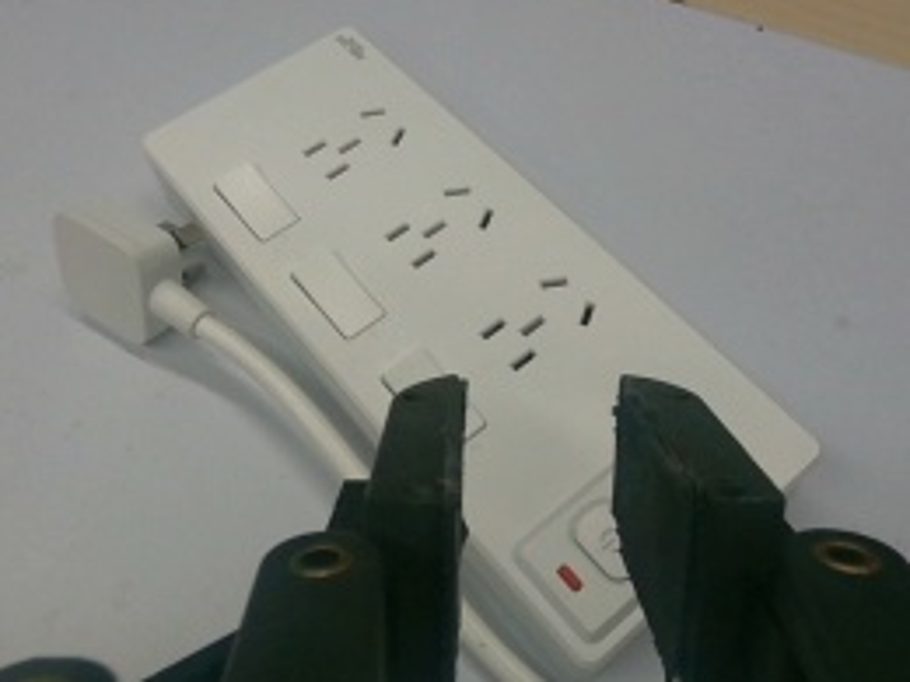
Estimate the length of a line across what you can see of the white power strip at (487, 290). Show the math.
Actual span ≈ 8.6 cm
Opposite edges: (355, 421), (562, 217)
Span in the image = √((562 − 355)² + (421 − 217)²) = 291 px
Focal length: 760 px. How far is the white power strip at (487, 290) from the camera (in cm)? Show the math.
Distance from the camera = focal length × actual span ÷ span in the image = 760 × 8.6 ÷ 291 = 22.5 cm
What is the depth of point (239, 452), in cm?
22.2
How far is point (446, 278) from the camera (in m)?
0.217
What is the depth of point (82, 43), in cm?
30.4
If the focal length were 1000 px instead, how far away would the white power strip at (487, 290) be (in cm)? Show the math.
Distance from the camera = focal length × actual span ÷ span in the image = 1000 × 8.6 ÷ 291 = 29.6 cm
